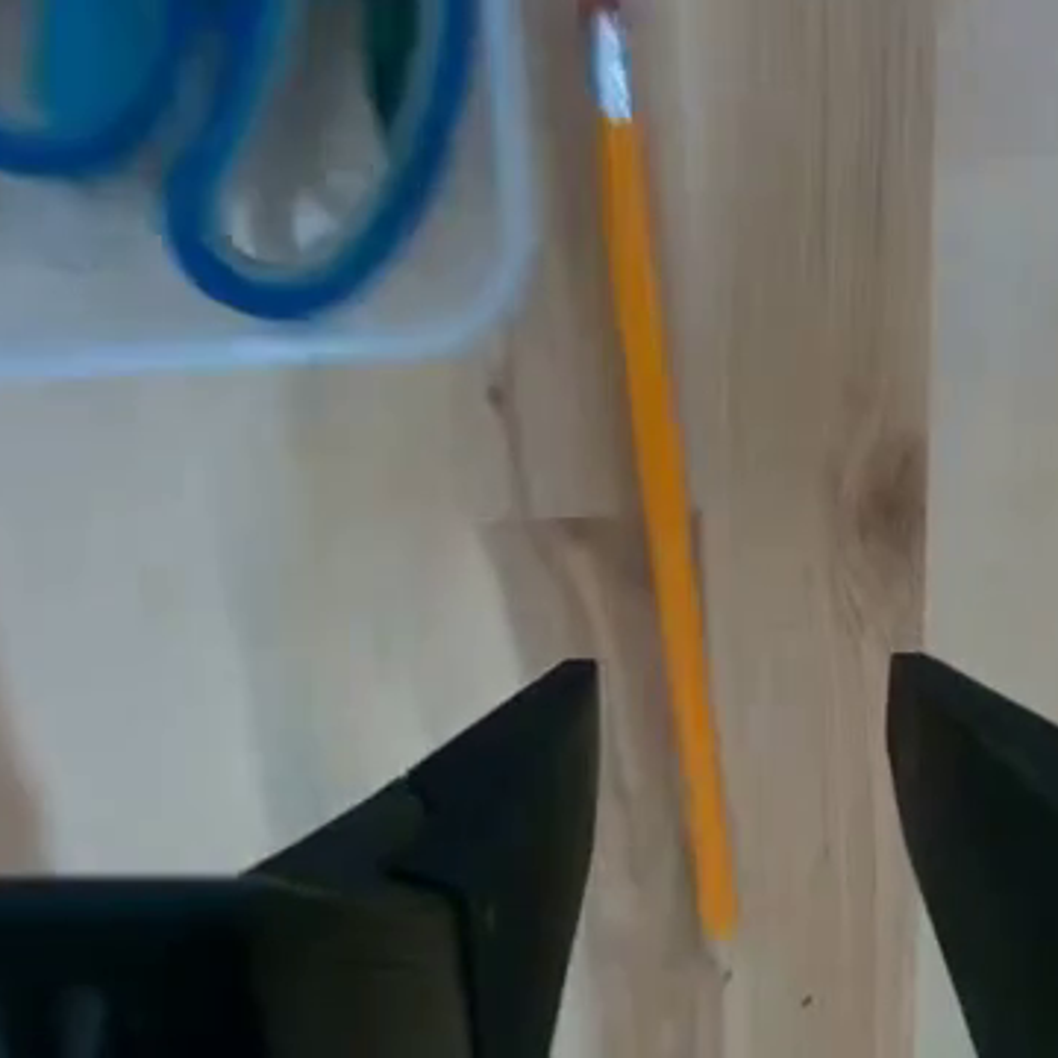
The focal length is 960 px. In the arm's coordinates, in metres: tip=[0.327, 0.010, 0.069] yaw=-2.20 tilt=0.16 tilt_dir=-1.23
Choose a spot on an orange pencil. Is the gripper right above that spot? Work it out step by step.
Orange pencil: pixel (662, 486)
Going straight down, the gripper lands at: (682, 555)
Offset right in the picture ≈ -0.004 m
Offset up in the picture ≈ 0.013 m
Picture right, in the arm's axes = (cos(yaw), sin(yaw)) = (cos(-2.20), sin(-2.20)) = (-0.589, -0.808)
Picture up, in the arm's axes = (-sin(yaw), cos(yaw)) = (0.808, -0.589)
Move = offset right × picture right + offset up × picture up = -0.004 × (-0.589, -0.808) + 0.013 × (0.808, -0.589) = (0.013, -0.004) m
New position = tip + move = (0.327, 0.010) + (0.013, -0.004) = (0.340, 0.006) m
Length of the move = √(0.013² + (-0.004)²) = 0.014 m
Lined up (within 0.02 m)? 0.014 < 0.02, so yes
